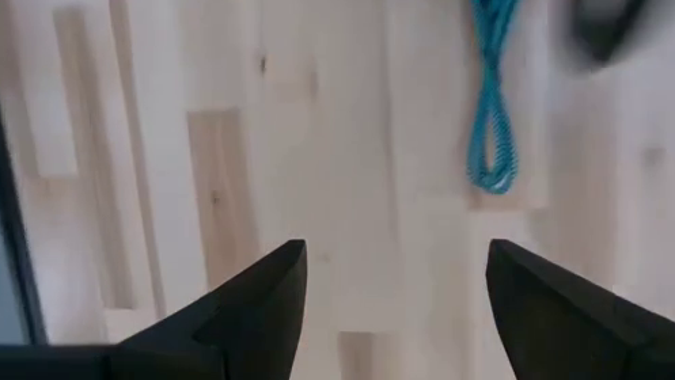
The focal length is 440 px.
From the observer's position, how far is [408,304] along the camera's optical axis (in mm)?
277

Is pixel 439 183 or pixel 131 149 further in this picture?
pixel 131 149

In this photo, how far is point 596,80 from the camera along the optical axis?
228 millimetres

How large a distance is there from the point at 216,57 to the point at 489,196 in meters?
0.186

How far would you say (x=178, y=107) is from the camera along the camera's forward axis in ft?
0.936

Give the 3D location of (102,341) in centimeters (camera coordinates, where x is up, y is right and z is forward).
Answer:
(-11.4, -17.6, 33.7)

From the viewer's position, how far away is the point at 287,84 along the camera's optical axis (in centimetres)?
26.7

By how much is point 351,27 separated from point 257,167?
10.3 cm

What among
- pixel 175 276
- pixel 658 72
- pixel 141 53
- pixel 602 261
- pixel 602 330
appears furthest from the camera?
pixel 175 276

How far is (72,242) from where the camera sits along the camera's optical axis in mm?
325

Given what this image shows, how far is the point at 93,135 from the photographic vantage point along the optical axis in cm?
30.4

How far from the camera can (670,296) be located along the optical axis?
241 millimetres

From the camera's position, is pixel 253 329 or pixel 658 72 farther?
pixel 658 72

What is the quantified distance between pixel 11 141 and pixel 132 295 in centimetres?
13.9

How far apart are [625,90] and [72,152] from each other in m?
0.349

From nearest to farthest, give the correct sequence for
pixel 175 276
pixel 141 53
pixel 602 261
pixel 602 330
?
pixel 602 330, pixel 602 261, pixel 141 53, pixel 175 276

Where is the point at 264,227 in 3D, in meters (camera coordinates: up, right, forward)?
(-0.024, -0.047, 0.289)

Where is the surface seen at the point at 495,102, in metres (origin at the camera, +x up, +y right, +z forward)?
(0.049, 0.089, 0.242)

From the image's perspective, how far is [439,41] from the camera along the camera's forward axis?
9.53 inches

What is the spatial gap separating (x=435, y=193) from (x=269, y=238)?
111mm

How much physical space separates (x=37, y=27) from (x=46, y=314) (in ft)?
0.689

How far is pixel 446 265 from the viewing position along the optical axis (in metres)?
0.267
